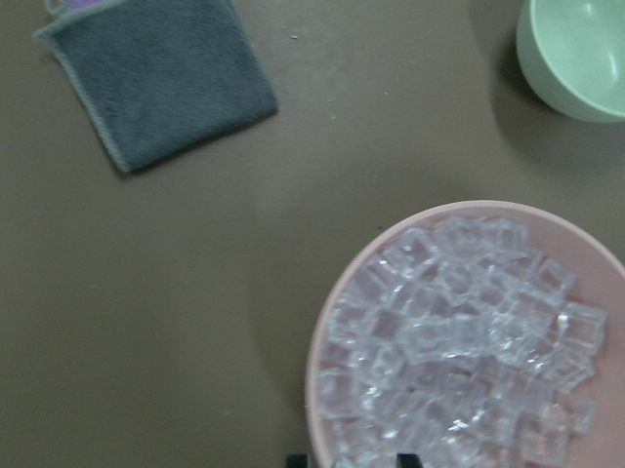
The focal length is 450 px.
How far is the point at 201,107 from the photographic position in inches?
12.52

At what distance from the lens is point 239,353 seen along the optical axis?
0.31m

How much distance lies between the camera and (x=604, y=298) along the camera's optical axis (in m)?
0.27

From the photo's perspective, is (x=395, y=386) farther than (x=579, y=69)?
No

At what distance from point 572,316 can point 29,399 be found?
0.35 m

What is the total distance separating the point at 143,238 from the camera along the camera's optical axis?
314mm

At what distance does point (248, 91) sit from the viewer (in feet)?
1.06

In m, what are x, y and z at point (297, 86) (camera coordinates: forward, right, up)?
(0.340, -0.012, 0.110)

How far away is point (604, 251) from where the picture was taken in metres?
0.25

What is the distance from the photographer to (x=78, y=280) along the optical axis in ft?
1.00

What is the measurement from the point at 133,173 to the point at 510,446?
30.5 centimetres

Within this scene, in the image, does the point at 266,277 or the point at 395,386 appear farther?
the point at 266,277

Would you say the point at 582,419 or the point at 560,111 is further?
the point at 560,111

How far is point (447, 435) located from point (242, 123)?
246mm

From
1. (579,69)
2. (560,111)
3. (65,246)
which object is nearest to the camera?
(65,246)

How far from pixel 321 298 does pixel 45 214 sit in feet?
0.65

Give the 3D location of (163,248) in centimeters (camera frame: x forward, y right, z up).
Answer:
(31.5, -10.5, -1.1)

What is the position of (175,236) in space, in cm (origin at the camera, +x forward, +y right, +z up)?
(31.7, -9.7, -0.3)

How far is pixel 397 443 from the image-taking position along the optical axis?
0.859ft

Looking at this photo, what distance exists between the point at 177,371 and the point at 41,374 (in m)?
0.09

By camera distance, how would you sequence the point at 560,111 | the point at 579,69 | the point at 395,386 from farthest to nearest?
the point at 579,69 > the point at 560,111 > the point at 395,386

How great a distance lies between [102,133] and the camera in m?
0.30

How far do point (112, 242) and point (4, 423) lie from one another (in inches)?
5.29
